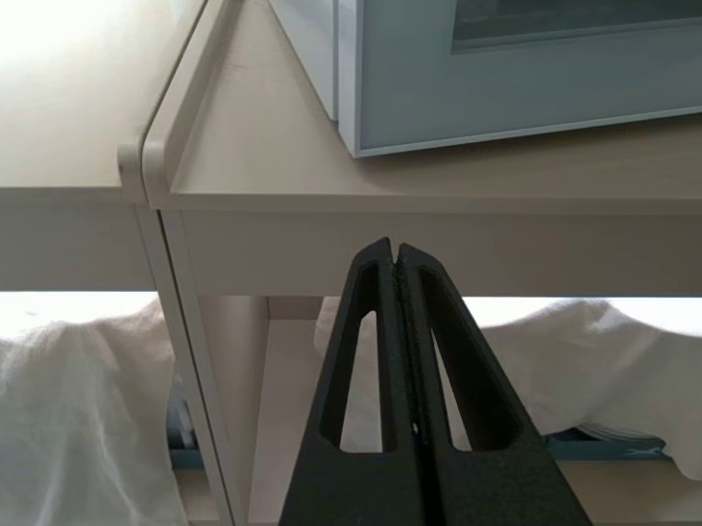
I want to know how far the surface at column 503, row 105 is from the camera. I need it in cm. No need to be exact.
43 cm
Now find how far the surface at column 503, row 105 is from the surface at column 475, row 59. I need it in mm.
43 mm
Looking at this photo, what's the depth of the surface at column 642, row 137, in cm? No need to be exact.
48 cm
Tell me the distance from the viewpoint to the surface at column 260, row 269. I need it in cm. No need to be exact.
47 cm
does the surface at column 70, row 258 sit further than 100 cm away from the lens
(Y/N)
N
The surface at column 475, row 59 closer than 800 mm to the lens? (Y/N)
Y
